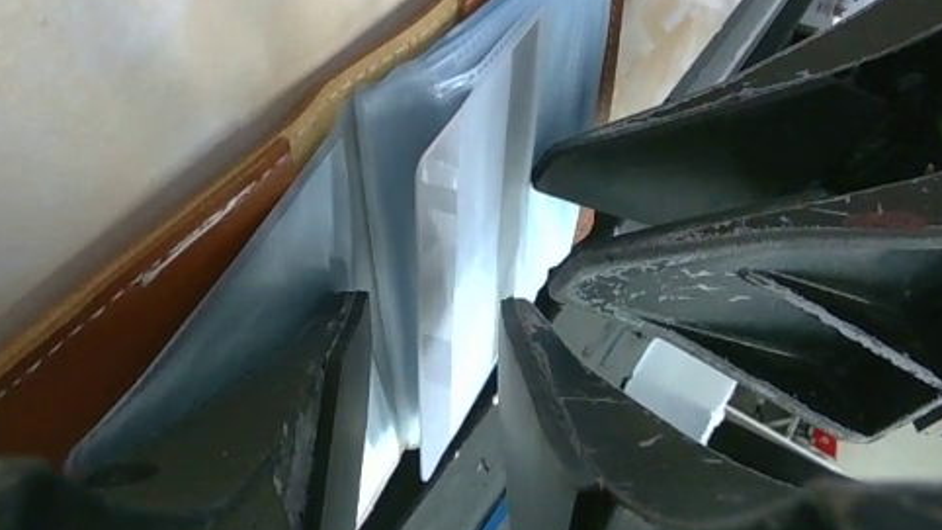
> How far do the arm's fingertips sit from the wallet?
About 0.068 m
